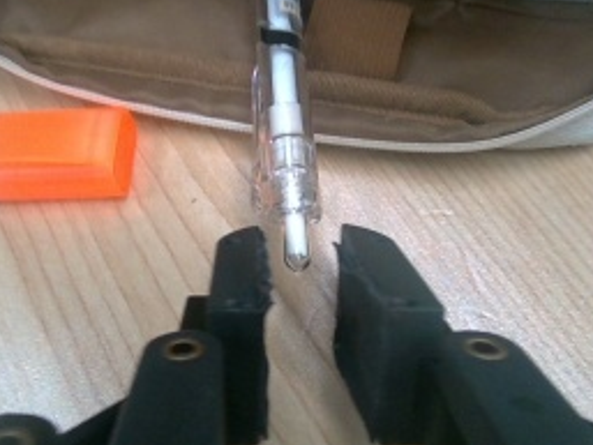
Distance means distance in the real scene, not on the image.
How long would a straight line from pixel 54,38 to pixel 416,390 be? Answer: 145 mm or so.
Can you tell how far pixel 557,347 is from the camera? Answer: It's roughly 110 mm from the lens.
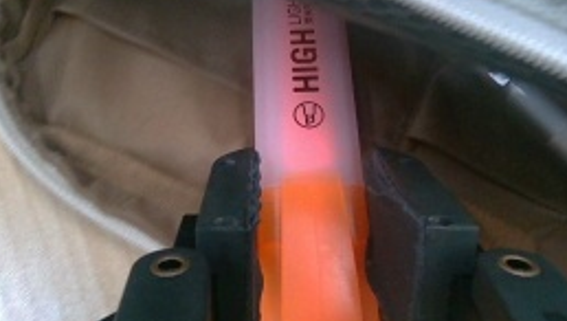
How long would a straight line from pixel 339,159 to the orange highlighter at 310,194 be? Answer: 10 mm or so.
Can you tell how far the orange highlighter at 310,194 is from the camera? Answer: It's roughly 89 mm from the lens.
